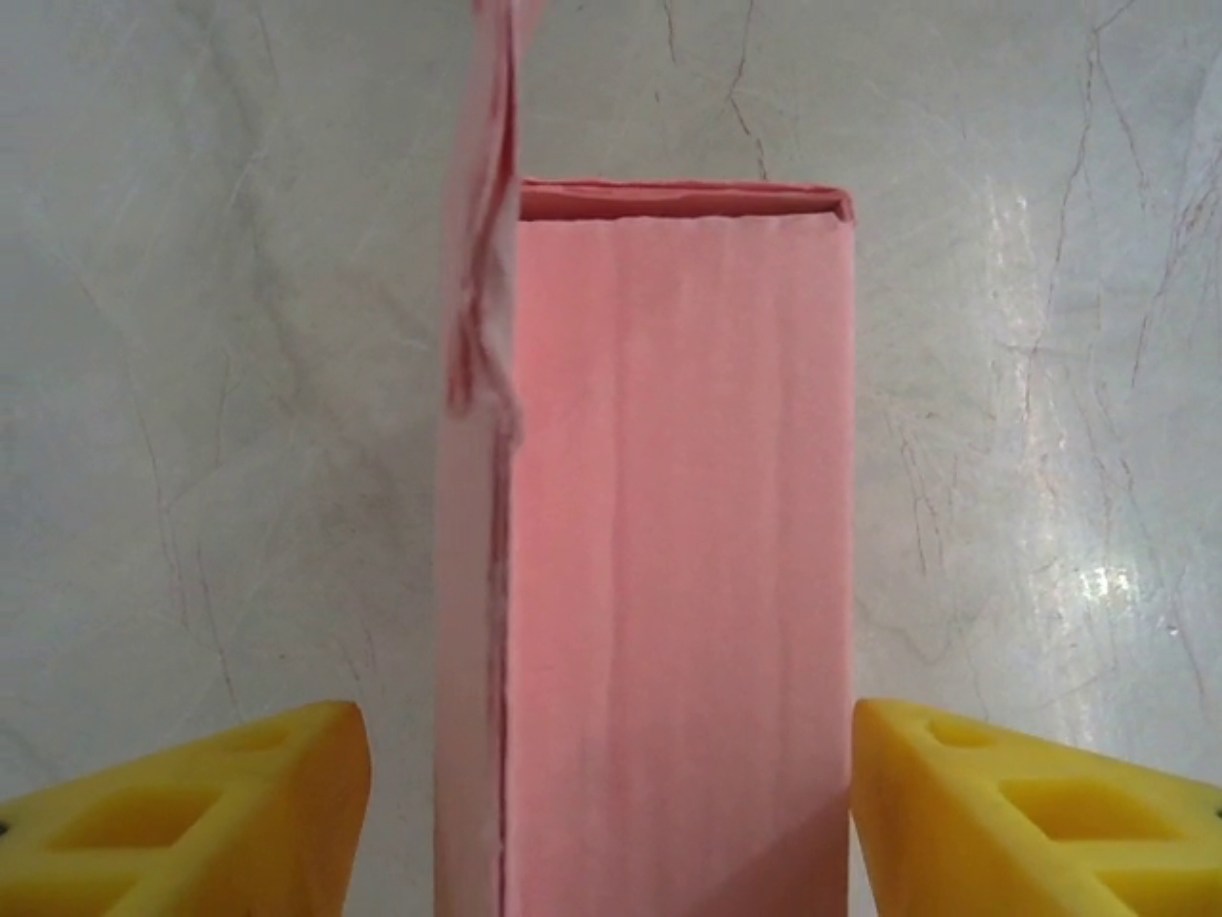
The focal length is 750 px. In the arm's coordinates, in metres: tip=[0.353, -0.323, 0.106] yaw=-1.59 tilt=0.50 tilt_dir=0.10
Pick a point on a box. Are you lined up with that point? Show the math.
Box: pixel (659, 535)
Going straight down, the gripper lands at: (606, 744)
Offset right in the picture: about 0.006 m
Offset up in the picture: about 0.027 m
Picture right, in the arm's axes = (cos(yaw), sin(yaw)) = (cos(-1.59), sin(-1.59)) = (-0.019, -1.000)
Picture up, in the arm's axes = (-sin(yaw), cos(yaw)) = (1.000, -0.019)
Move = offset right * picture right + offset up * picture up = 0.006 * (-0.019, -1.000) + 0.027 * (1.000, -0.019) = (0.027, -0.007) m
Goal = tip + move = (0.353, -0.323) + (0.027, -0.007) = (0.380, -0.330) m
Length of the move = sqrt(0.027^2 + (-0.007)^2) = 0.028 m
Lined up (within 0.02 m)? 0.028 >= 0.02, so no
